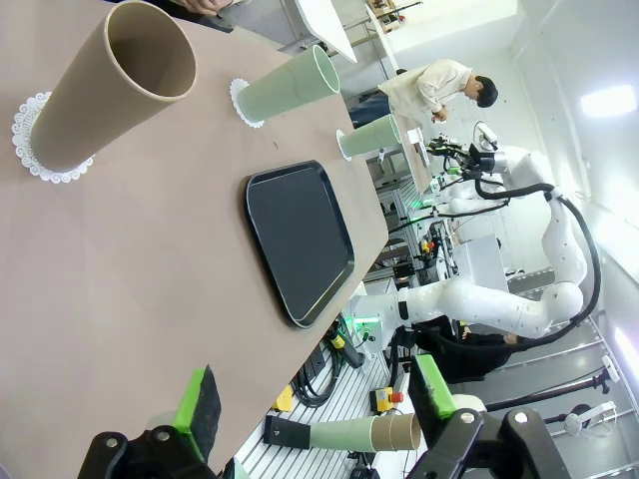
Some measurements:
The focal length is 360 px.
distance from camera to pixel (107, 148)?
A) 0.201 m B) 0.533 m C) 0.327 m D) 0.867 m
C)
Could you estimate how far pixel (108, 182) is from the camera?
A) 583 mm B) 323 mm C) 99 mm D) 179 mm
B)
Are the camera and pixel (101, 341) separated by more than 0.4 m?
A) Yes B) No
B)
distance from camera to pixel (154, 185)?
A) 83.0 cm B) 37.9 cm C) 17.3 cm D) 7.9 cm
B)
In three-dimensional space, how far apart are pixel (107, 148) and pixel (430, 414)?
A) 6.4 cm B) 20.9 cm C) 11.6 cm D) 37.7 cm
D)
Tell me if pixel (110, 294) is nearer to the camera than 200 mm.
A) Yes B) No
B)
